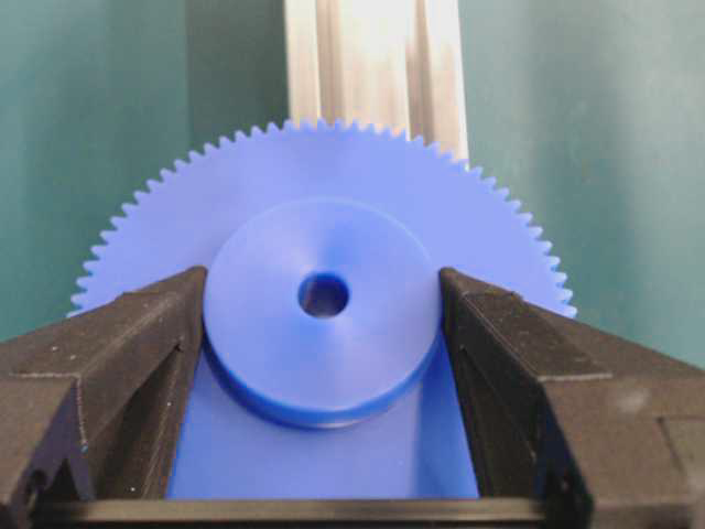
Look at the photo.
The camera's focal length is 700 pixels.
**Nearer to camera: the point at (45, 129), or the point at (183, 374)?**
point at (183, 374)

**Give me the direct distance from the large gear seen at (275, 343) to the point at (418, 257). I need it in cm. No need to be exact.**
4

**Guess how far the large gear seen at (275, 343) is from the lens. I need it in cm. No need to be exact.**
16

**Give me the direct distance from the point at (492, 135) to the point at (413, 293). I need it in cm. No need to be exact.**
10

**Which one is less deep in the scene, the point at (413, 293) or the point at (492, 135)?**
point at (413, 293)

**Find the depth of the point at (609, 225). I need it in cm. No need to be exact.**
22

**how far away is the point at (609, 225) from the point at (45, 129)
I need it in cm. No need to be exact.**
19

